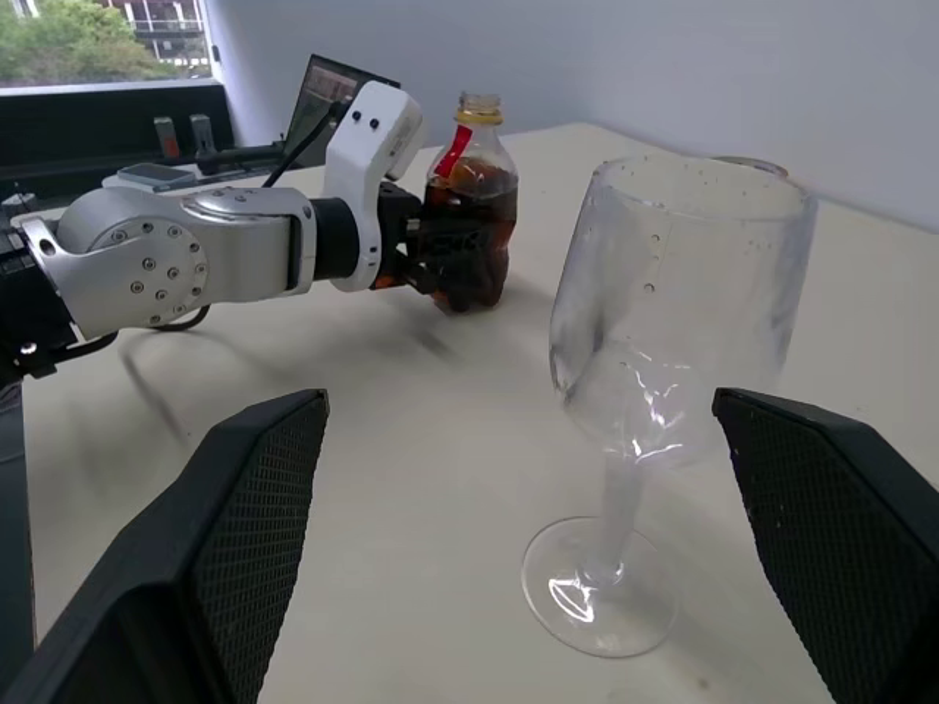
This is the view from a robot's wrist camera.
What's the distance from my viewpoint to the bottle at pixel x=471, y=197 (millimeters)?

390 millimeters

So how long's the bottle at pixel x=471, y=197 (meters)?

0.149 meters

